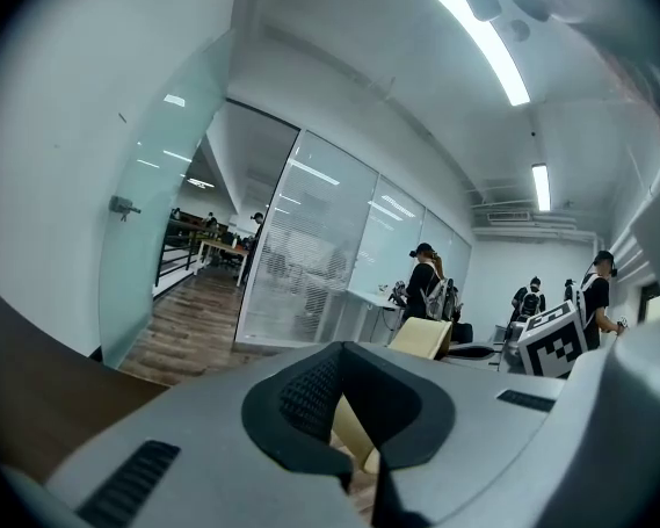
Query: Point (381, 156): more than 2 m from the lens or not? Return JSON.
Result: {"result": true}
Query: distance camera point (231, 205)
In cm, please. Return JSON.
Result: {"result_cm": 453.5}
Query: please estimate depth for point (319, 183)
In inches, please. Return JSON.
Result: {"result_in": 79.8}
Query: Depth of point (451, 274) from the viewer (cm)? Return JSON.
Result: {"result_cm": 366.6}
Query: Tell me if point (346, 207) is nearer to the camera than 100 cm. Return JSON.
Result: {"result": false}
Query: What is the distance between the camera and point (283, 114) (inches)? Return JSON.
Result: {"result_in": 67.3}
